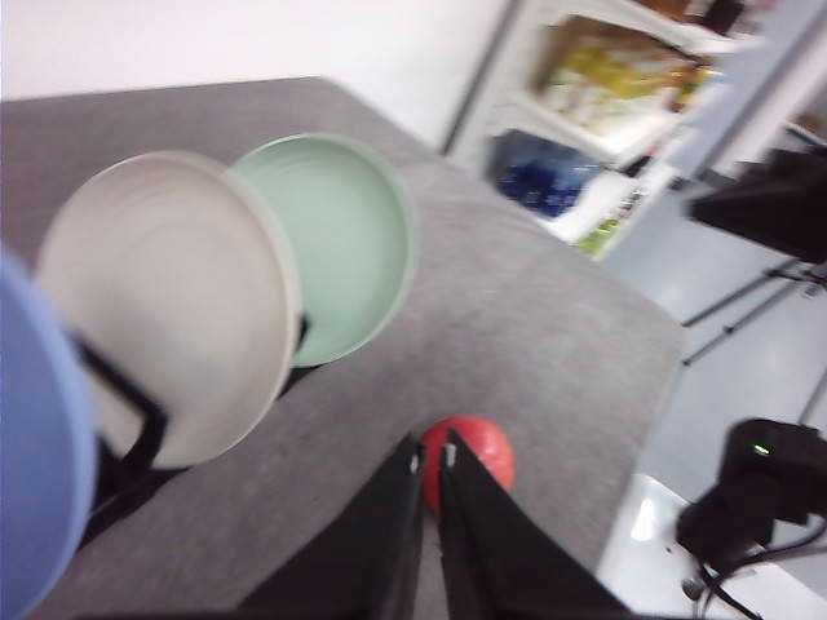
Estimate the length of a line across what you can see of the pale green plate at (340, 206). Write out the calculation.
True size ≈ 18.7 cm
Edge pixels: (304, 134), (369, 338)
Size in pixels = √((369 - 304)² + (338 - 134)²) = 214 px
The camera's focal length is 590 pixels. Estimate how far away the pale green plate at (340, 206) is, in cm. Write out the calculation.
Depth = focal length · true size / size in pixels = 590 · 18.7 / 214 = 51.6 cm
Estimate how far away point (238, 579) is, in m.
0.385
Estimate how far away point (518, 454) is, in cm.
56.8
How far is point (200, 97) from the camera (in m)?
0.860
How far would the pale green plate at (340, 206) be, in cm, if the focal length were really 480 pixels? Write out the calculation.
Depth = focal length · true size / size in pixels = 480 · 18.7 / 214 = 41.9 cm
